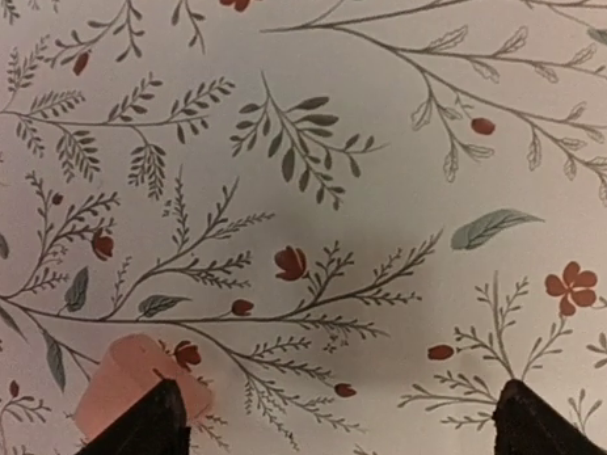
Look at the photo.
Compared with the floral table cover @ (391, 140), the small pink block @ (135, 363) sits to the left in the photo.
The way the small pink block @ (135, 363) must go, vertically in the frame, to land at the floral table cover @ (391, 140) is up.
